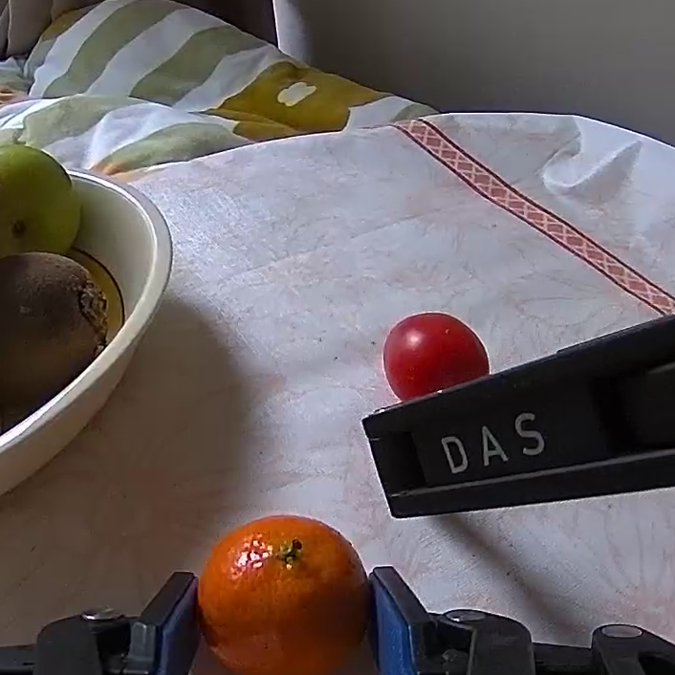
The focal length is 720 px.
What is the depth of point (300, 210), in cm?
31.0
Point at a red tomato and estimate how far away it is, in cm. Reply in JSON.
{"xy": [431, 353], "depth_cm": 20.4}
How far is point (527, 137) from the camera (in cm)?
33.5
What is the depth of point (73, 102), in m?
0.788
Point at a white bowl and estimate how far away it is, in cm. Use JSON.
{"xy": [123, 231], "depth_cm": 25.3}
